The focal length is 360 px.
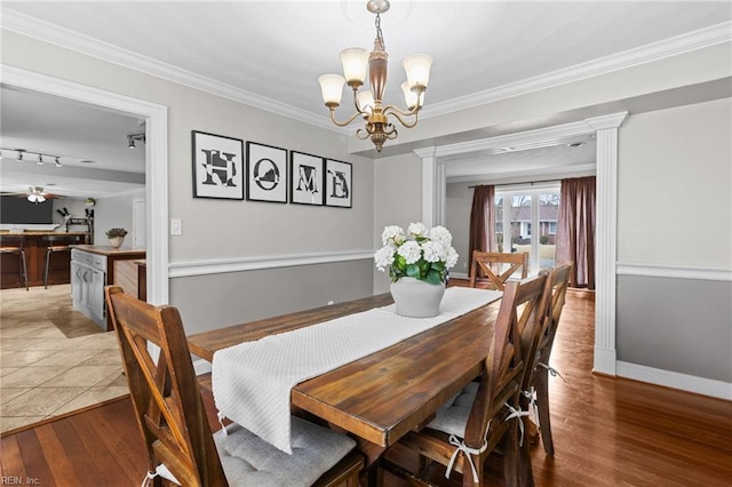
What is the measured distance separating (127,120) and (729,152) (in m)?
4.99

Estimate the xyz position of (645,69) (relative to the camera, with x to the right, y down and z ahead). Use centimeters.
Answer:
(181, -113, 231)

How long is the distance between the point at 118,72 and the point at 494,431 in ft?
9.50

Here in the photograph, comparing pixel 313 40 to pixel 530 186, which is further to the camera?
pixel 530 186

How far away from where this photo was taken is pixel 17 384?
2.62 m

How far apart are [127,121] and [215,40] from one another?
6.96 ft

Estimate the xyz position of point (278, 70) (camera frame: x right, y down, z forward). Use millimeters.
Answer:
(-619, -1226, 2521)

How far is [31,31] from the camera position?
1948mm

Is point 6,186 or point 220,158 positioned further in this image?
point 6,186

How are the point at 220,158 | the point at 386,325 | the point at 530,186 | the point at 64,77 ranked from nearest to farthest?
1. the point at 386,325
2. the point at 64,77
3. the point at 220,158
4. the point at 530,186

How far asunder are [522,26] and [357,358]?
6.58 feet

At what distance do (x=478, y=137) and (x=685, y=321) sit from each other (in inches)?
83.7

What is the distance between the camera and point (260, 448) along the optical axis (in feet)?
3.49

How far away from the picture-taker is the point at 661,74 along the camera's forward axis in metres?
2.25

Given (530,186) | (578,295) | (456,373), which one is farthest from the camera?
(530,186)

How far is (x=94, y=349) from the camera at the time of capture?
337 centimetres

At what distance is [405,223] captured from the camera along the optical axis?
13.0 feet

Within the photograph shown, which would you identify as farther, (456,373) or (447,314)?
(447,314)

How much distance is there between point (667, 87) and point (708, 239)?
107 centimetres

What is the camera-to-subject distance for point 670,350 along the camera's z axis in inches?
102

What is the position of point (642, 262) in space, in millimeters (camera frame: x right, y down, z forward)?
(2066, 141, 2666)

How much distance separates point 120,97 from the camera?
229 centimetres

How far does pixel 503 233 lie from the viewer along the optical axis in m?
7.65
